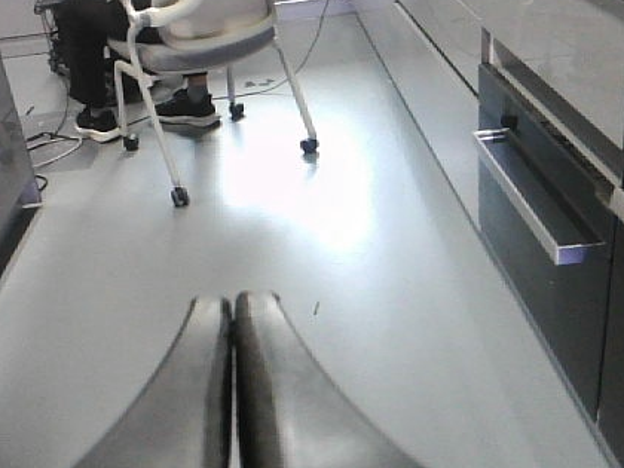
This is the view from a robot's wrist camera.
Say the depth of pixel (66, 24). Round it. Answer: Estimated at 2.4 m.
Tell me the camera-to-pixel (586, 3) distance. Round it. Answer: That's 0.9 m.
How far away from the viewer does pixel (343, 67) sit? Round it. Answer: About 3.1 m.
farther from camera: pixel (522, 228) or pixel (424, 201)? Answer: Pixel (424, 201) is further.
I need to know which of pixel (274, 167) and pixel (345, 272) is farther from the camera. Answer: That's pixel (274, 167).
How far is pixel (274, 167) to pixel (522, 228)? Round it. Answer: They're about 1.0 m apart.
